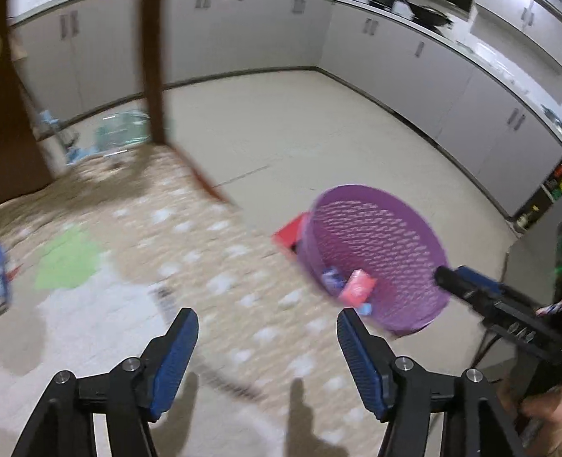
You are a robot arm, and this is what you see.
Of pixel [440, 63] and the patterned cushion near [195, 234], is the latter farther from the camera?
a. No b. Yes
a

What is the distance between the camera and pixel [444, 260]?
a. 66 centimeters b. 98 centimeters c. 44 centimeters d. 29 centimeters
d

Looking at this photo, what's the depth of pixel [327, 173]?
a. 62 centimeters b. 37 centimeters c. 104 centimeters
c

Estimate the camera's range to pixel [412, 430]. No need to be exact.
4 centimeters

For this image, is pixel [331, 85] less than 300 centimeters away from the camera?
a. No b. Yes
b

If I'm looking through this camera, how far away is pixel [475, 192]?
a. 448 centimeters b. 132 centimeters c. 243 centimeters d. 826 centimeters
b

Depth reading at pixel [206, 48]?
a. 67 centimeters b. 423 centimeters c. 229 centimeters d. 124 centimeters
d

